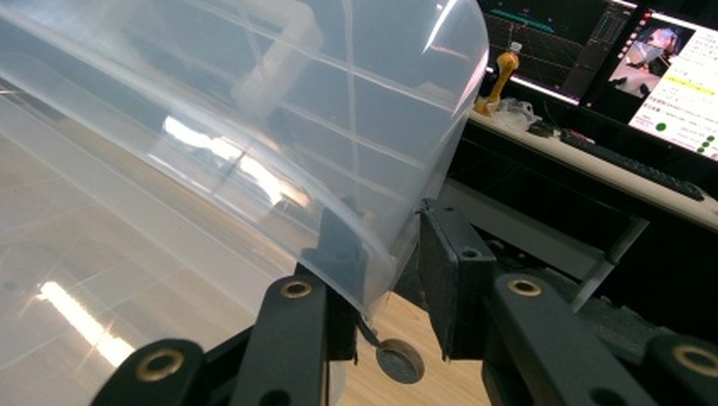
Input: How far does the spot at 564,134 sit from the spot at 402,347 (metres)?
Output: roughly 1.21 meters
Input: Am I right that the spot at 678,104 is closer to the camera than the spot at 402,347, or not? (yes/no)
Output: no
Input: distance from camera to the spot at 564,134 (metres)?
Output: roughly 1.29 meters
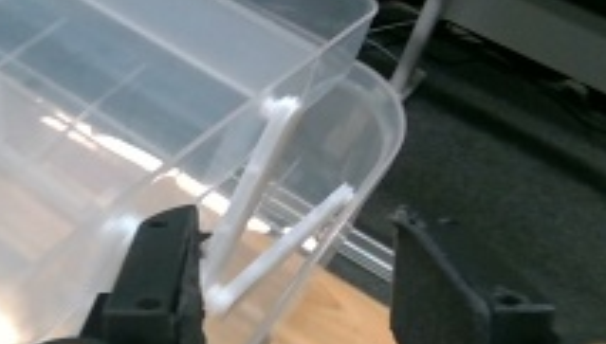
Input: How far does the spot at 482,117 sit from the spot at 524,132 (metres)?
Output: roughly 0.12 meters
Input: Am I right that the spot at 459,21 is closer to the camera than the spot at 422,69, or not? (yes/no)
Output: yes
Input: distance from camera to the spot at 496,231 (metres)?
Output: roughly 1.41 meters
